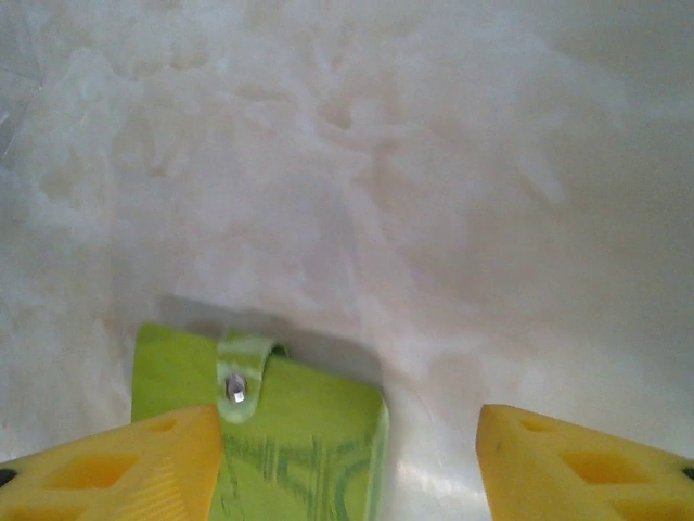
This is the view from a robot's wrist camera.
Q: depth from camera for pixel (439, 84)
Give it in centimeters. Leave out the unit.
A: 13.0
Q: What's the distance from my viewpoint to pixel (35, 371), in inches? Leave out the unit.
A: 8.9
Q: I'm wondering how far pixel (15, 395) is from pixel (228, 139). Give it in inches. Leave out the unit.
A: 7.7
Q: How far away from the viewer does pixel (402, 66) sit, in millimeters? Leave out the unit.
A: 134
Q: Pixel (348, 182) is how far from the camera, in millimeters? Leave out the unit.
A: 144
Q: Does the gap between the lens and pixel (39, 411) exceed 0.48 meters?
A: no
